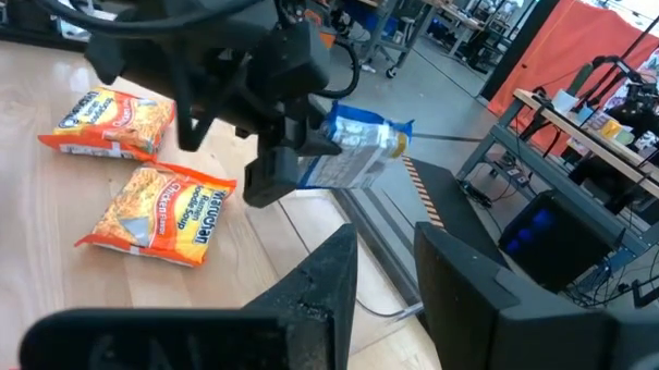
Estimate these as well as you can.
Query: distance gripper fingertips→the orange Maruchan noodle packet near (156, 223), in inches?
Result: 12.5
